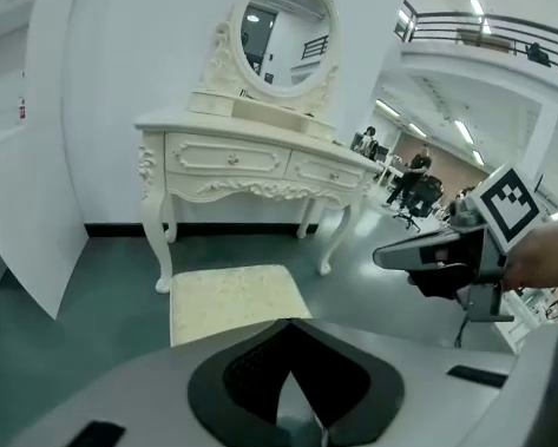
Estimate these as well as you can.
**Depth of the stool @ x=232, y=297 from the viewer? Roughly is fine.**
Roughly 42 centimeters.

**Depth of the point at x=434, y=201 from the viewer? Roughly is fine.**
Roughly 233 centimeters.

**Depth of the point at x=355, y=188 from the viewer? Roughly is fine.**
Roughly 74 centimeters.

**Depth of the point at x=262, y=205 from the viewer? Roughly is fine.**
Roughly 115 centimeters.

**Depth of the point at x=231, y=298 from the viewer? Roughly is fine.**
Roughly 41 centimeters.

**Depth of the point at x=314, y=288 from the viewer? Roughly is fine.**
Roughly 100 centimeters.

